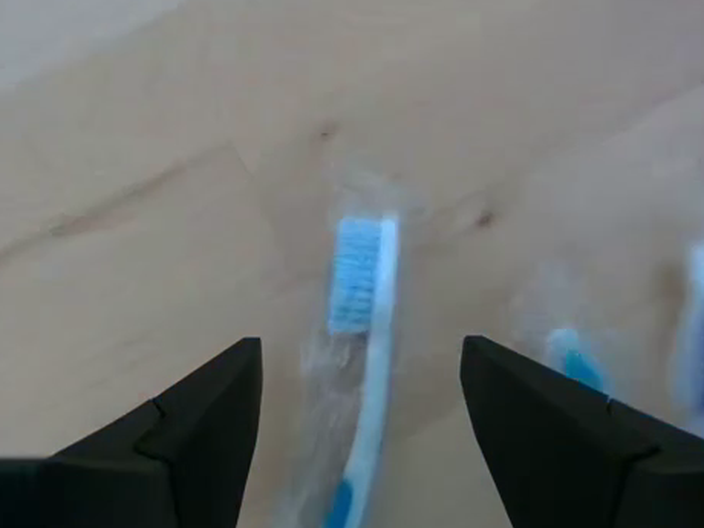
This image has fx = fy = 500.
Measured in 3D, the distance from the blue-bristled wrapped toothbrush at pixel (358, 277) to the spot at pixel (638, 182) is 74 millimetres.
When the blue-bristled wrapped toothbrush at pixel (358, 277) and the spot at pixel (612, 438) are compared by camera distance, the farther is the blue-bristled wrapped toothbrush at pixel (358, 277).
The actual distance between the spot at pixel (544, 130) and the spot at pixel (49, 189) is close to 123 millimetres.
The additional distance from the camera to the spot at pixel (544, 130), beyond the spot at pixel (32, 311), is 24 millimetres.
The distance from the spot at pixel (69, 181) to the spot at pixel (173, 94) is 34 millimetres.
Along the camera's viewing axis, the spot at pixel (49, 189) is 113 millimetres out.
